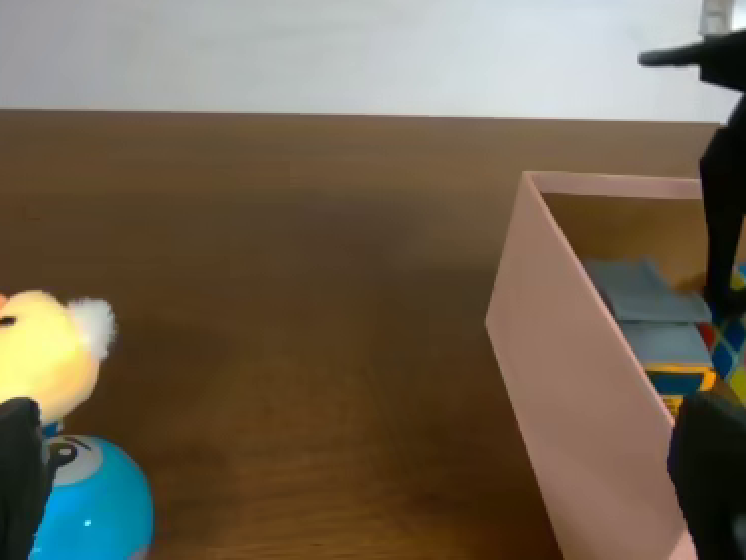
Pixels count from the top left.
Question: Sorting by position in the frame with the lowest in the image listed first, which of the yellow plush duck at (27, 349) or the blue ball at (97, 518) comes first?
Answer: The blue ball.

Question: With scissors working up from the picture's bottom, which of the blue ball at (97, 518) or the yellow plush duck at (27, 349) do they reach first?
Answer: The blue ball.

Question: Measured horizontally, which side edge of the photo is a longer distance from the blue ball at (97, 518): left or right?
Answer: Right.

